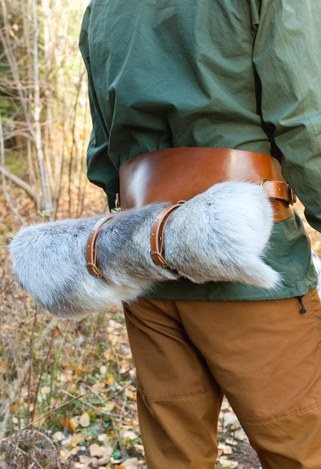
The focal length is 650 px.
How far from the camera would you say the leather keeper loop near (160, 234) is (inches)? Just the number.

46.2

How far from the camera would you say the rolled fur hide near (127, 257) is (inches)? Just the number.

48.2

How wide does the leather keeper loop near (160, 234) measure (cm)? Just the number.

2.4

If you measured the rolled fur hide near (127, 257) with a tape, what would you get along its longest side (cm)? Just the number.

48.6

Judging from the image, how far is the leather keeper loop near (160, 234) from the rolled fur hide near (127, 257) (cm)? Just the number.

9.1

